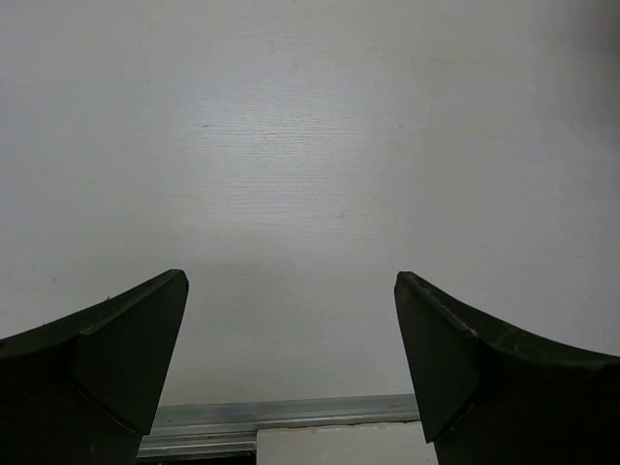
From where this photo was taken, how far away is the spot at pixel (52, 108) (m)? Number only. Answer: 0.375
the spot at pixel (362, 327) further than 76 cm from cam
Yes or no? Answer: no
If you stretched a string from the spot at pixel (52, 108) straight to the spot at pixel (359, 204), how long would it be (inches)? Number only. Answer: 12.9
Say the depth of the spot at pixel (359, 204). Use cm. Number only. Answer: 41.8
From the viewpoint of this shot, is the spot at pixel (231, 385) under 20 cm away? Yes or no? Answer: no
